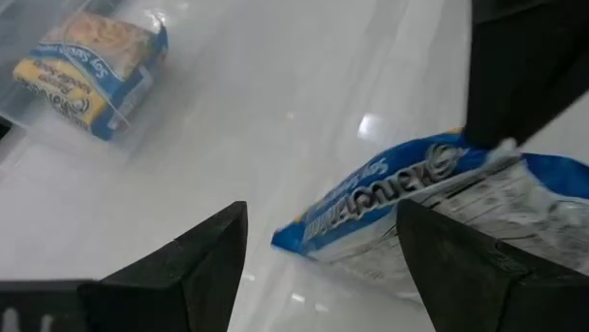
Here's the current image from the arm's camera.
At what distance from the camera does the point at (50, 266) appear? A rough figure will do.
24 cm.
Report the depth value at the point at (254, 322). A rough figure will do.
20 cm.
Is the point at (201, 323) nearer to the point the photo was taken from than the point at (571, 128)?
Yep.
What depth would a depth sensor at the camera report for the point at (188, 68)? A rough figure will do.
31 cm.
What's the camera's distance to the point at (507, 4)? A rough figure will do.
8 cm.
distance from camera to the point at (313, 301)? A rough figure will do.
20 cm.
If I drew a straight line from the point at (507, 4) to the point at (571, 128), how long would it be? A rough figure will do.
21 cm.
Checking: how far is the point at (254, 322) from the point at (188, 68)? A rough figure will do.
24 cm.
